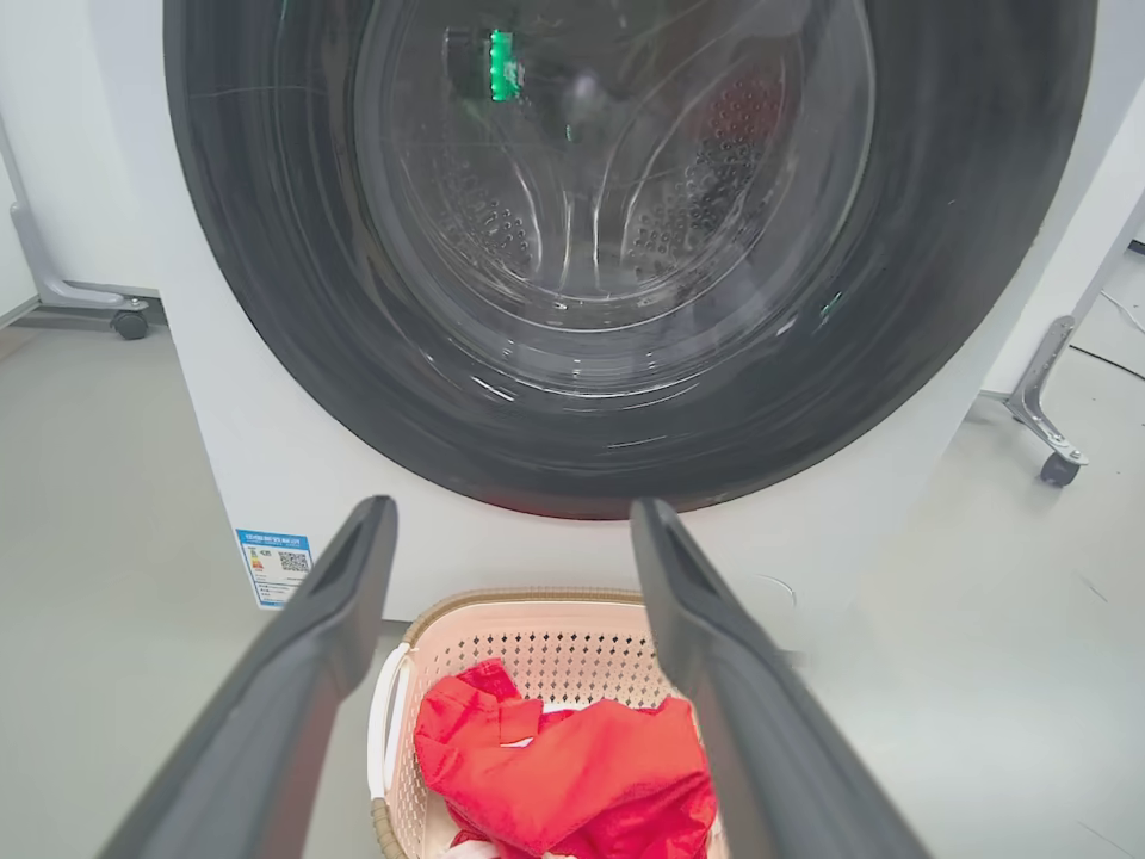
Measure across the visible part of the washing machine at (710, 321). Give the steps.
True span ≈ 56.1 cm
Edge pixels: (169, 321), (1013, 321)
Span in pixels = 1013 - 169 = 844 px
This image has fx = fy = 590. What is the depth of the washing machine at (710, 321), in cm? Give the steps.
Depth = focal length · true span / span in pixels = 590 · 56.1 / 844 = 39.2 cm
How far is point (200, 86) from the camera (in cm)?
29.1
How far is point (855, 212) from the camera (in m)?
0.337
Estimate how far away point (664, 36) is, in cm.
31.6
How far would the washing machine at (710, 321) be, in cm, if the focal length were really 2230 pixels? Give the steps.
Depth = focal length · true span / span in pixels = 2230 · 56.1 / 844 = 148.2 cm
